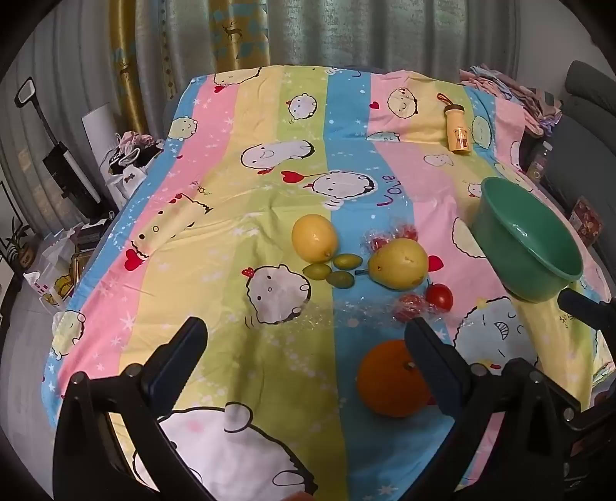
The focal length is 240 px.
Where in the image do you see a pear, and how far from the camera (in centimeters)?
[399, 263], 21.8 centimeters

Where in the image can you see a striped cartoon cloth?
(239, 200)

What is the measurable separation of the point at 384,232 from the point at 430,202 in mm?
114

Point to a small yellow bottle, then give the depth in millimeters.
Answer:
(456, 129), 491 millimeters

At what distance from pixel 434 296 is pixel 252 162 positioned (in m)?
0.436

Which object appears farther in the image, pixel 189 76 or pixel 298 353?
pixel 189 76

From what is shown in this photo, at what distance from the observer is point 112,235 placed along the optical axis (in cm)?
32.0

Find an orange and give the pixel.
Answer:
(391, 380)

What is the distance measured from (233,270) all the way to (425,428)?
24.2 centimetres

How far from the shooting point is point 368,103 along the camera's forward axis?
535 millimetres

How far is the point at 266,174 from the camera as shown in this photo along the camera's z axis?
1.359ft

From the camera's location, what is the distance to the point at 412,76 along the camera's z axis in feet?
1.581

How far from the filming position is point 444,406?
62 millimetres

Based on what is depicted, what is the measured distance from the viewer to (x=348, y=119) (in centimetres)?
56.7

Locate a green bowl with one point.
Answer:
(527,241)

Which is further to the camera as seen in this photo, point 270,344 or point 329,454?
point 270,344

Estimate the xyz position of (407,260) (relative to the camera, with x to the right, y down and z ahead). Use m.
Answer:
(0.094, 0.009, 0.215)

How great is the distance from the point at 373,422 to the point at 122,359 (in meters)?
0.263

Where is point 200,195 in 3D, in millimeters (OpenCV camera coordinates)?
(-203, -105, 398)

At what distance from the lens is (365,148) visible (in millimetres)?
504

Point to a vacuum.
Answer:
[62,154]

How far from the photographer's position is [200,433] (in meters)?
0.129

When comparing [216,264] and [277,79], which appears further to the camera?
[277,79]
